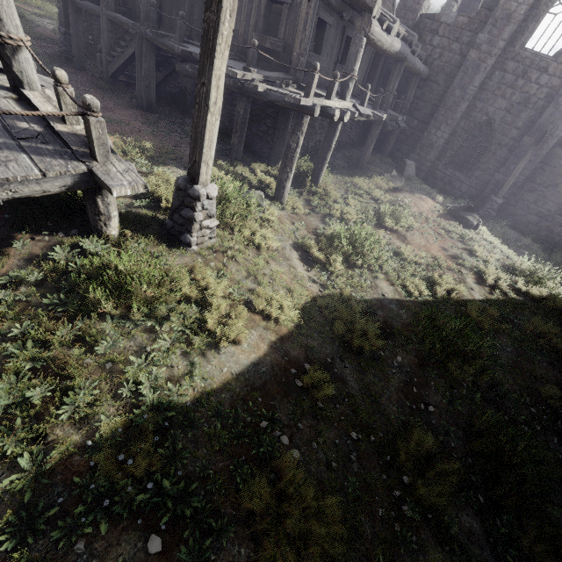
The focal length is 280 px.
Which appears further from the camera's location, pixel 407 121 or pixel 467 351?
pixel 407 121

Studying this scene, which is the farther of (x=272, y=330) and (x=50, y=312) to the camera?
(x=272, y=330)

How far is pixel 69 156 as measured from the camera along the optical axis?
395 cm

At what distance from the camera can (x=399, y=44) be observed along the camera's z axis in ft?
34.4

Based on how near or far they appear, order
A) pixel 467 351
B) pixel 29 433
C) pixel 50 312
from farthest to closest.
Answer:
pixel 467 351, pixel 50 312, pixel 29 433

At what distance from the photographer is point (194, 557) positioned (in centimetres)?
229

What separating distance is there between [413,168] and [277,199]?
33.1 ft

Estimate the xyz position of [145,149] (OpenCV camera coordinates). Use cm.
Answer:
(-385, -372, 797)

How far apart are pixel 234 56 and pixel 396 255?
29.6 feet

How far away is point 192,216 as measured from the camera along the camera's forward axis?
4.92 m

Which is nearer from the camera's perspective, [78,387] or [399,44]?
[78,387]

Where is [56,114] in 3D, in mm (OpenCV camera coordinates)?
(-2768, -2053, 3467)

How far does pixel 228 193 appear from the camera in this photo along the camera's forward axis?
263 inches

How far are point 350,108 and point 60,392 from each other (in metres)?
10.7

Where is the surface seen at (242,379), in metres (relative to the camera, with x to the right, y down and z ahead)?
(-0.51, 1.32, 3.76)

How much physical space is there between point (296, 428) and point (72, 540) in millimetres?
2347

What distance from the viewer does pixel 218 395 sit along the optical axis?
348 centimetres

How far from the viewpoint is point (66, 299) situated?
3.57 metres

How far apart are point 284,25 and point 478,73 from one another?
1187cm

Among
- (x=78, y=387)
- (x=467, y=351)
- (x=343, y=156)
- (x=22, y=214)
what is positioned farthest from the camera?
(x=343, y=156)

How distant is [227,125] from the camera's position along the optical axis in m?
11.9

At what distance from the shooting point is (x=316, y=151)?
1348 centimetres

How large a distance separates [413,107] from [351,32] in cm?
722
